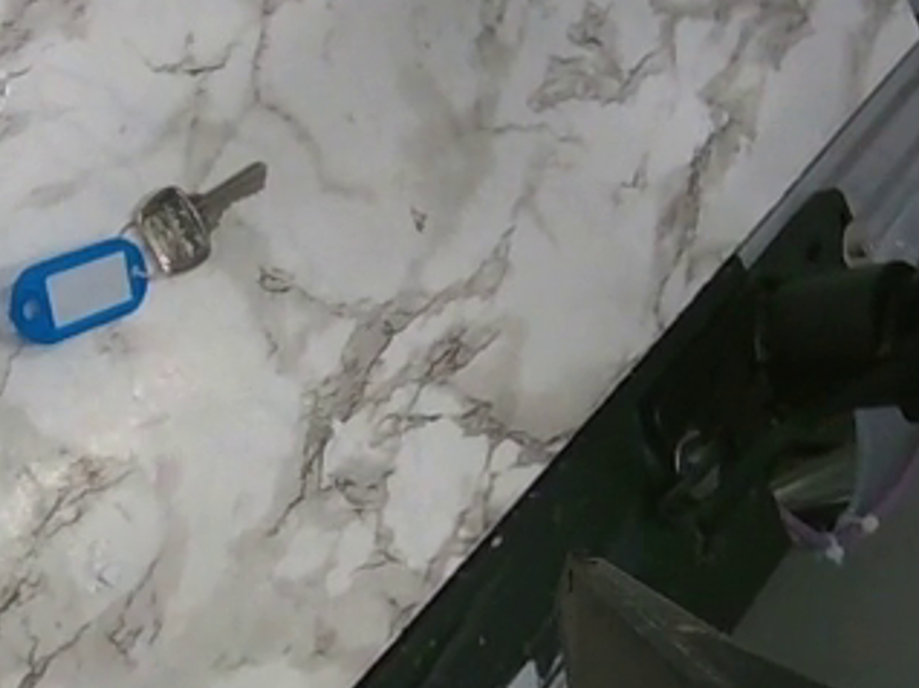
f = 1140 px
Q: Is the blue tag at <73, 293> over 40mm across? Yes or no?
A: No
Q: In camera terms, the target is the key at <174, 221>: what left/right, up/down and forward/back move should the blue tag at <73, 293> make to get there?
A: Right by 26mm, up by 24mm, forward by 21mm
